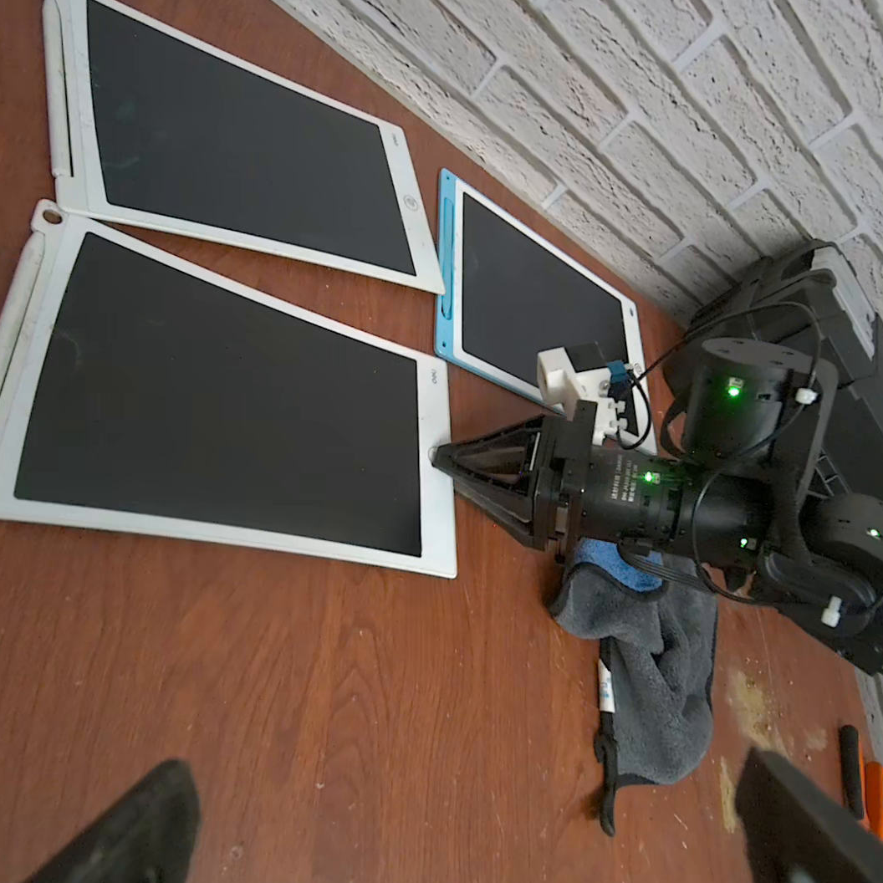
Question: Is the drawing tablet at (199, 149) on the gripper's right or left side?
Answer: left

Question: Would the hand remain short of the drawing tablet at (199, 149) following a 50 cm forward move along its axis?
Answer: no

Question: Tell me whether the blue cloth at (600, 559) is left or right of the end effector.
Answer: right

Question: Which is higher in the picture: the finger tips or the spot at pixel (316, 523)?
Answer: the spot at pixel (316, 523)

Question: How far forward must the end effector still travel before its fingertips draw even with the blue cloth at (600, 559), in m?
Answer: around 0.285 m

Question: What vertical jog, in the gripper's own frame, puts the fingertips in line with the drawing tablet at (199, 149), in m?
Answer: up 0.089 m

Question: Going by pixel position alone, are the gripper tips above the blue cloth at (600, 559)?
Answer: no

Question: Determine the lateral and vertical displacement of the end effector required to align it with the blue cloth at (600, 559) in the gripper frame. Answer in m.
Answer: right 0.096 m, then down 0.171 m

